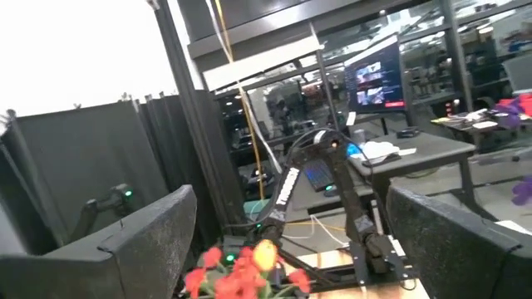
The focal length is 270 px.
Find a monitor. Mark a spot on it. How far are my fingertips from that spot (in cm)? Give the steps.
Where the fingertips would meet: at (297, 194), depth ≈ 10.9 cm
Monitor: at (374, 78), depth ≈ 125.7 cm
Ahead = object depth − fingertip depth = 125.7 − 10.9 = 114.8 cm
Right of the fingertips ≈ 47.5 cm
Down from the fingertips ≈ -35.1 cm
Total distance = √(ahead² + right² + down²) = √(114.8² + 47.5² + (-35.1)²) = 129.1 cm
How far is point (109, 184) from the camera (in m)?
2.139
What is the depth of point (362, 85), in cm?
137.9
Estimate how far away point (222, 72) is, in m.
3.509
